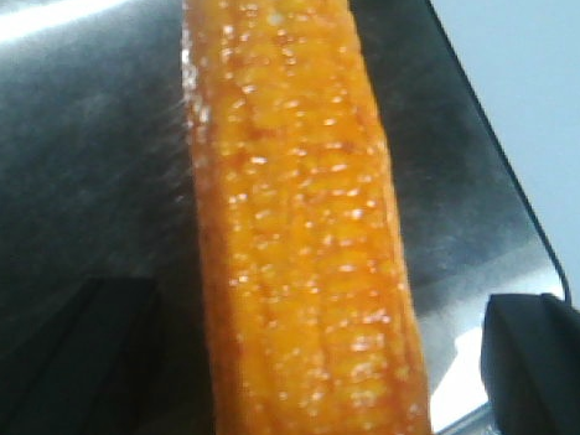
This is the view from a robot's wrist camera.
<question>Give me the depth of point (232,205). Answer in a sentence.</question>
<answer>Looking through the camera, point (232,205) is about 9.9 cm away.</answer>
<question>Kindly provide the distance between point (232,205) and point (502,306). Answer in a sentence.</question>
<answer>As the crow flies, point (232,205) to point (502,306) is 4.8 cm.</answer>
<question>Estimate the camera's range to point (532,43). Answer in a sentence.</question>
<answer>Point (532,43) appears at a camera distance of 20.9 cm.</answer>
